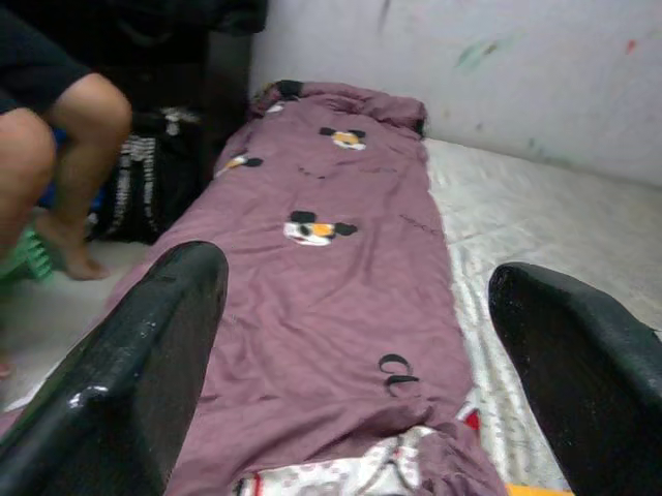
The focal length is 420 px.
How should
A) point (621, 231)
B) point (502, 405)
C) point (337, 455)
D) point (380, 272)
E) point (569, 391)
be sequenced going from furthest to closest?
1. point (621, 231)
2. point (380, 272)
3. point (502, 405)
4. point (337, 455)
5. point (569, 391)

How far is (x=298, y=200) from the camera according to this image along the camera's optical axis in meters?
0.81

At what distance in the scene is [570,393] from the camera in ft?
0.23

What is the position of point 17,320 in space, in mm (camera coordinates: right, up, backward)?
(-689, -161, -915)

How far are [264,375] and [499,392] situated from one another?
1.007 ft

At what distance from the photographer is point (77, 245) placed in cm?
98.8

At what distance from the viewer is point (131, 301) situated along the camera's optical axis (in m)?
0.07

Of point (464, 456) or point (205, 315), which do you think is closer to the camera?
point (205, 315)

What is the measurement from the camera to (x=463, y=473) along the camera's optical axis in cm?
37.6

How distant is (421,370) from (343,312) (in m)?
0.13

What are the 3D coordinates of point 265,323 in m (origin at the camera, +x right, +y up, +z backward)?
(-0.085, -0.098, -0.538)

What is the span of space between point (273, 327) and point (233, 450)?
19.7cm

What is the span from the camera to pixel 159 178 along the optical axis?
3.750ft

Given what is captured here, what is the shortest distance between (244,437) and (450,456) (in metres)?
0.19

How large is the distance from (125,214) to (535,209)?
1.08 m

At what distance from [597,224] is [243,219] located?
0.88m

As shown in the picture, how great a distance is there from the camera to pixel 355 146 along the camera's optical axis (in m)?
1.08

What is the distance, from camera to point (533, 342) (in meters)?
0.08

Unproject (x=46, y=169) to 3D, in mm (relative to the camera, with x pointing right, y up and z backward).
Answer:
(-453, 123, -662)

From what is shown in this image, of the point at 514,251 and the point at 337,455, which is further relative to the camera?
the point at 514,251

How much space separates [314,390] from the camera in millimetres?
457

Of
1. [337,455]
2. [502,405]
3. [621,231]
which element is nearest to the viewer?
[337,455]

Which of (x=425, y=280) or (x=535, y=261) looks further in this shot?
(x=535, y=261)
